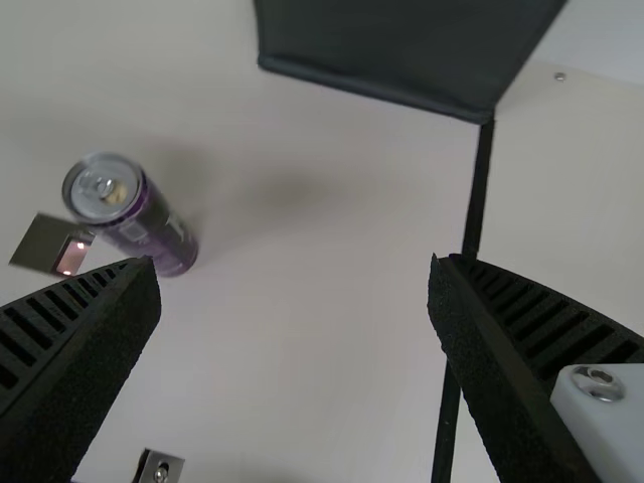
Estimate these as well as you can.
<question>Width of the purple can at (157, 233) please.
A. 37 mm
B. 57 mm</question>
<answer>B</answer>
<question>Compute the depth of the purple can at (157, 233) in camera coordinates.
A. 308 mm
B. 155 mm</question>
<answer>A</answer>
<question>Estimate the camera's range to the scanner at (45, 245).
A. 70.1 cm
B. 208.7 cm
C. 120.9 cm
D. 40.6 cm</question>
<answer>D</answer>
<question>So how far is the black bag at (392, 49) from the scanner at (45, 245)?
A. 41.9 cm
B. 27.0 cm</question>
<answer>A</answer>
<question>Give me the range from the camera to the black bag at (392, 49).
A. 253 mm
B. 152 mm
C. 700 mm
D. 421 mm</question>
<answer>D</answer>
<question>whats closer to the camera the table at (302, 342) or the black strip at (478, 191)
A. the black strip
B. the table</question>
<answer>B</answer>
